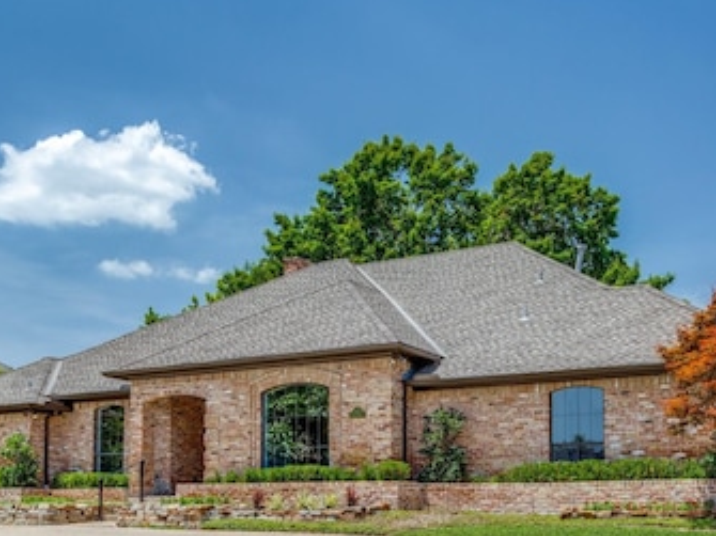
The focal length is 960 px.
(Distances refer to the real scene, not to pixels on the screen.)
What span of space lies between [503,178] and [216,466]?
67.4 feet

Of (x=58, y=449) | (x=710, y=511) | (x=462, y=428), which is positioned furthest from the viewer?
(x=58, y=449)

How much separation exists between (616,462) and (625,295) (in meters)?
5.53

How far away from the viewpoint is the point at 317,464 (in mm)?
22559

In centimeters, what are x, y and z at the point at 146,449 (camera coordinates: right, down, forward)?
(-539, 468, 2510)

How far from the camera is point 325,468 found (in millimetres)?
20862

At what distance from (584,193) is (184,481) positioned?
822 inches

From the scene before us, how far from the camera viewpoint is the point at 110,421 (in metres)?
27.8

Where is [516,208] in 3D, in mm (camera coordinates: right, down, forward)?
(6421, -2429, 38624)

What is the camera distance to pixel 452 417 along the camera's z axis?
21.3 m

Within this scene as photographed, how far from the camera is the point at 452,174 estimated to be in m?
41.3

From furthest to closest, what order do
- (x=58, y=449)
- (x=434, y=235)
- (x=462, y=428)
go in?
(x=434, y=235), (x=58, y=449), (x=462, y=428)

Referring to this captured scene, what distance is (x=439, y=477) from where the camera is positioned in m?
21.0

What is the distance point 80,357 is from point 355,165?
1589 centimetres

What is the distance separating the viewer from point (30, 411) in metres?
28.5

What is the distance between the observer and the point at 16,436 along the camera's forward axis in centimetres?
2737

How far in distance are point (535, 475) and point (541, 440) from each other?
1.12 m

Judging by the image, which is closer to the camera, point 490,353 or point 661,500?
point 661,500

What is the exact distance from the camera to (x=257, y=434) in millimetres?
22899

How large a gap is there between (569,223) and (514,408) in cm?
1921

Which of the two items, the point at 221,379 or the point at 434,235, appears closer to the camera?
the point at 221,379

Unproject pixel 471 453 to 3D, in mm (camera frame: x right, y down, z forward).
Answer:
(2542, 4178, 21243)

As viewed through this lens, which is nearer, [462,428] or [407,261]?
[462,428]
